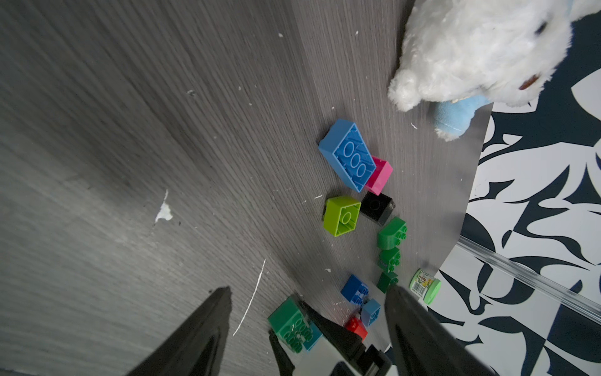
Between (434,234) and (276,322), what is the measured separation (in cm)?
49.4

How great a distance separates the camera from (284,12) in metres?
0.131

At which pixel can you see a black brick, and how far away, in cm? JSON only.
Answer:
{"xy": [377, 206], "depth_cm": 25.5}

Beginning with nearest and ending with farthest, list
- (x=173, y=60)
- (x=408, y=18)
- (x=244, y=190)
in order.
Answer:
(x=173, y=60)
(x=244, y=190)
(x=408, y=18)

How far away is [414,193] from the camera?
0.365 meters

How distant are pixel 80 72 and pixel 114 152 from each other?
0.109ft

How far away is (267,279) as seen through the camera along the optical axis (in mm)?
205

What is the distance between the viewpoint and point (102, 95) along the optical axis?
0.310 feet

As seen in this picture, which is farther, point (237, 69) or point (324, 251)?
point (324, 251)

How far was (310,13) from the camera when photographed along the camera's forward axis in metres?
0.141

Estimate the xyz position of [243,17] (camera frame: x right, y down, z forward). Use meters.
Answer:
(-0.035, -0.086, 0.118)

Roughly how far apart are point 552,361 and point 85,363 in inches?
40.81

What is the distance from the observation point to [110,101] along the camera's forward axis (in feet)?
0.318

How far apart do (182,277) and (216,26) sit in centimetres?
15.2

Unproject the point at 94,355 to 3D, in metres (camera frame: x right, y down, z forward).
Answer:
(-0.132, 0.101, 0.130)

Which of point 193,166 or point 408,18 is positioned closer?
point 193,166

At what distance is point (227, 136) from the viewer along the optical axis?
0.135 m

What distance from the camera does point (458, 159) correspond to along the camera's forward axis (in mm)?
460
